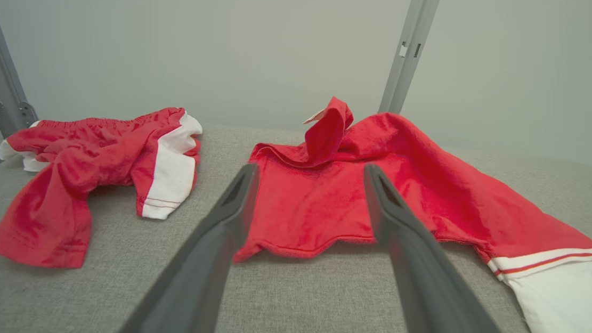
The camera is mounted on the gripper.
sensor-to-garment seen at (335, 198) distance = 264 millimetres.
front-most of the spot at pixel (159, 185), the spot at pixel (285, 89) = The spot at pixel (159, 185).
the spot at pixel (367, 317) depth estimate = 193 millimetres.
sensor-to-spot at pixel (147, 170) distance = 255 millimetres.
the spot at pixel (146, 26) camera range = 599 millimetres.
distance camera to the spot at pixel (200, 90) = 692 millimetres.
